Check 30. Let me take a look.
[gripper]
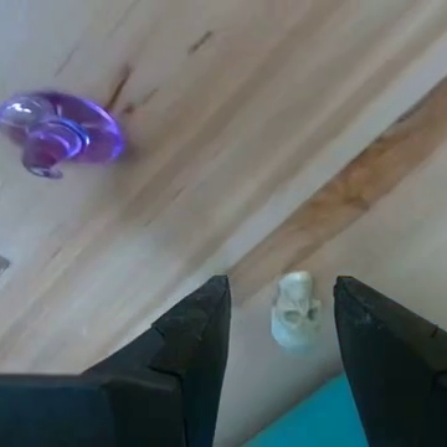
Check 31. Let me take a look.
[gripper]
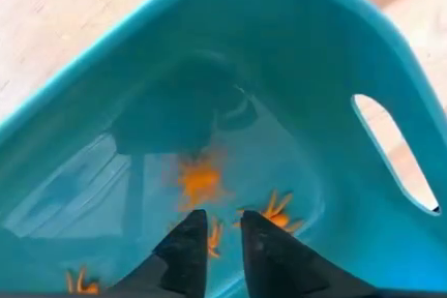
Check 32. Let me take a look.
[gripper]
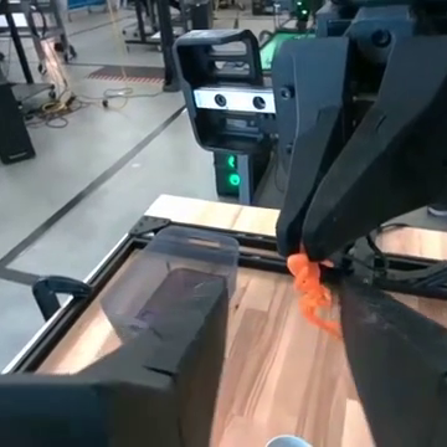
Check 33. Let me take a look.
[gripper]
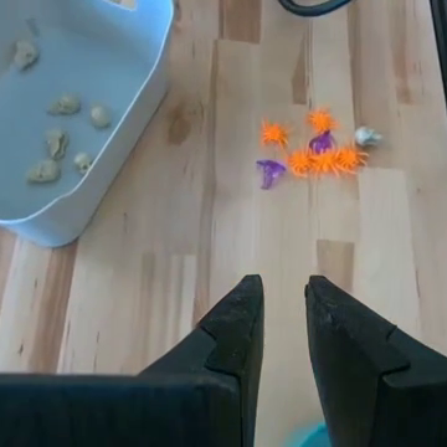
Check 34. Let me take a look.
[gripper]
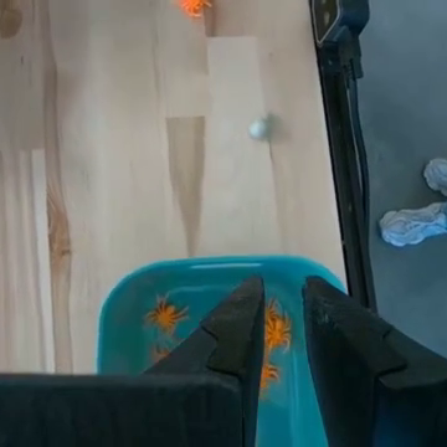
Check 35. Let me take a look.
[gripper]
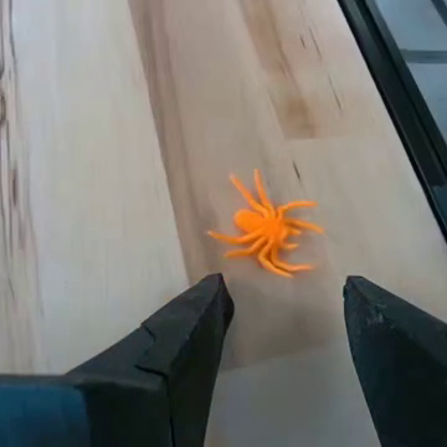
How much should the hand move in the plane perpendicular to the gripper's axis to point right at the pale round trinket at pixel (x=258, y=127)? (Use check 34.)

Left by 4mm, up by 19mm

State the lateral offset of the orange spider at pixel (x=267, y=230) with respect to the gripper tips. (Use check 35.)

Left by 5mm

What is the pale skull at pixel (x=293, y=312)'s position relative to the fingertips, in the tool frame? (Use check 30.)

Right by 3mm, down by 12mm, forward by 11mm

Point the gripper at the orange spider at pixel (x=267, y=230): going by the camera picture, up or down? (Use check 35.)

Up

